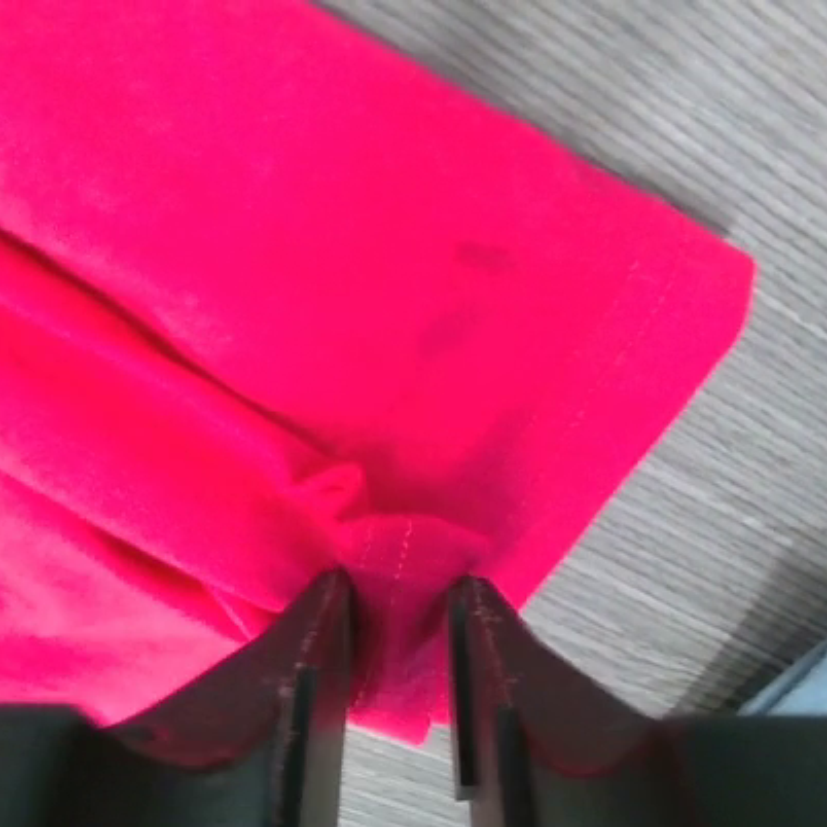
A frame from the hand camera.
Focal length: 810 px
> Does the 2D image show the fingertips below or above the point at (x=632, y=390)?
below
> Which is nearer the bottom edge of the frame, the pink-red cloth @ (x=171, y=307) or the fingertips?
the fingertips
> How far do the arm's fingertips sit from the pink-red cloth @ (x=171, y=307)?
0.065 meters
